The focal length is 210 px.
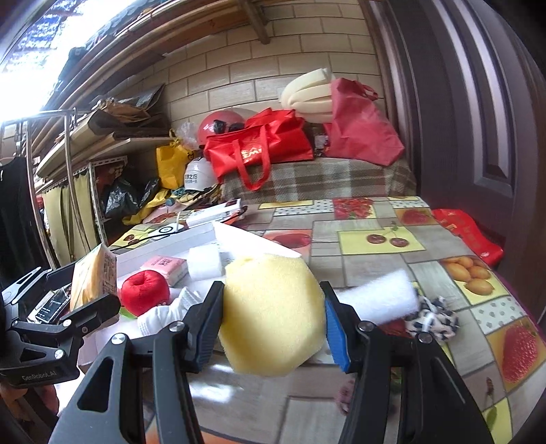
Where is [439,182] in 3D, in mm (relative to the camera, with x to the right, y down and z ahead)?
(622, -182, 583)

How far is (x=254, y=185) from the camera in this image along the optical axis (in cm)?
74.5

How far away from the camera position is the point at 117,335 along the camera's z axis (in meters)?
0.062

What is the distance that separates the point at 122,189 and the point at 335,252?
41.99 inches

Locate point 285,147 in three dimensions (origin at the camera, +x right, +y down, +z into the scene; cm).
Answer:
(5.0, -29.2, 69.5)

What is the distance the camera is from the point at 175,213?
0.691 metres

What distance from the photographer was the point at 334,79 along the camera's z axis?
643 mm

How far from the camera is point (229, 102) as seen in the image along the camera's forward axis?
0.967 m

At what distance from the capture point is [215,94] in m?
0.956

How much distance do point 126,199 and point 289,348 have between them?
3.628ft

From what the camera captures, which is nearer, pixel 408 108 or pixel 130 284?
pixel 130 284

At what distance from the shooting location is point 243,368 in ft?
0.286

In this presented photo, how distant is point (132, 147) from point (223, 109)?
0.519 m

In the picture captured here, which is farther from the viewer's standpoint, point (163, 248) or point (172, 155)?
point (172, 155)

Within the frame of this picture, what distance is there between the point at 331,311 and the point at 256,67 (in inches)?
47.25

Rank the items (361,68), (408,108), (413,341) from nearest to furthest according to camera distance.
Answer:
1. (413,341)
2. (408,108)
3. (361,68)

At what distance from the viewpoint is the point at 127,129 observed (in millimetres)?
710
